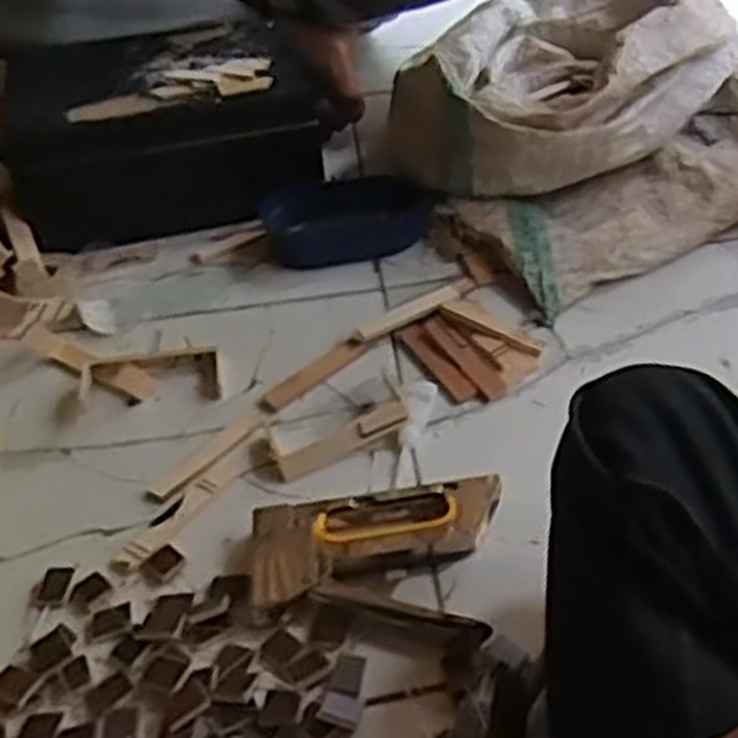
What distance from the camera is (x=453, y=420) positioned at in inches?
31.09

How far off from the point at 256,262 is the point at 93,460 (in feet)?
0.81

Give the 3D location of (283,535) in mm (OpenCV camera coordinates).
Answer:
(-53, 108, 702)

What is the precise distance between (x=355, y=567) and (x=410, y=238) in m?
0.37

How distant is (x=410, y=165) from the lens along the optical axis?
96.5 cm

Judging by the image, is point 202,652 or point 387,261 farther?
point 387,261

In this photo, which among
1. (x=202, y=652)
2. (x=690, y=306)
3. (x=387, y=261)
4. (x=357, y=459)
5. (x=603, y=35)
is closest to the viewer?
(x=202, y=652)

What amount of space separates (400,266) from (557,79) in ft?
1.18

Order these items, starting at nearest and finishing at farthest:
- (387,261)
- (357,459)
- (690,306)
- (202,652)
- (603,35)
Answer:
(202,652) < (357,459) < (690,306) < (387,261) < (603,35)

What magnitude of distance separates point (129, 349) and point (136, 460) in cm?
12.3

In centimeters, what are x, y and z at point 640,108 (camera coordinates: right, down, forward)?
(25.7, -24.9, 87.9)

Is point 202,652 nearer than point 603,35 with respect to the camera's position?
Yes

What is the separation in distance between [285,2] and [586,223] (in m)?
0.48

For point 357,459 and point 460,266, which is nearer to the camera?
point 357,459

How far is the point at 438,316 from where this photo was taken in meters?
0.85

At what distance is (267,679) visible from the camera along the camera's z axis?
2.075 feet

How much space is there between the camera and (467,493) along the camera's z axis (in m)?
0.71

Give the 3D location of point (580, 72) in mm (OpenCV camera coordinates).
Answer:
(252, -358, 1115)

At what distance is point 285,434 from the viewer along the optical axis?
791 millimetres

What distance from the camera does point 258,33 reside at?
1032mm

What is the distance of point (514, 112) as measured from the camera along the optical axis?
871 mm

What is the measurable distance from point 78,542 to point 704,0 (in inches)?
31.16

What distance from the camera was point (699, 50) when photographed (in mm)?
907
